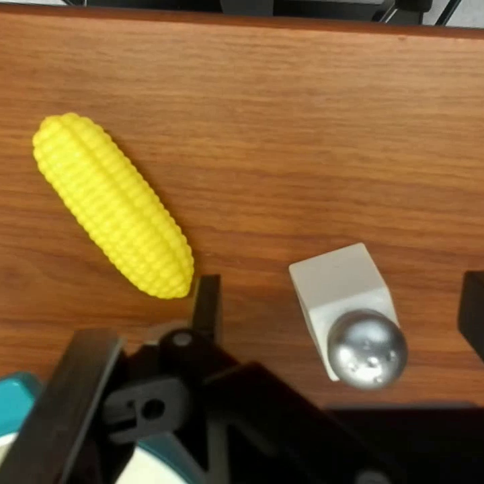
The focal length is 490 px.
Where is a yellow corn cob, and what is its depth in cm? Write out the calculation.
Location: (115, 208)
Edge pixels: (46, 117), (186, 296)
Size in the image = √((186 - 46)² + (296 - 117)²) = 227 px
Physical size ≈ 9.4 cm
Depth = focal length · physical size / size in the image = 490 · 9.4 / 227 = 20.3 cm
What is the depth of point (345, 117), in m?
0.23
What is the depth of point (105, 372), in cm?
10.4
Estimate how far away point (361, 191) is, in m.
0.24
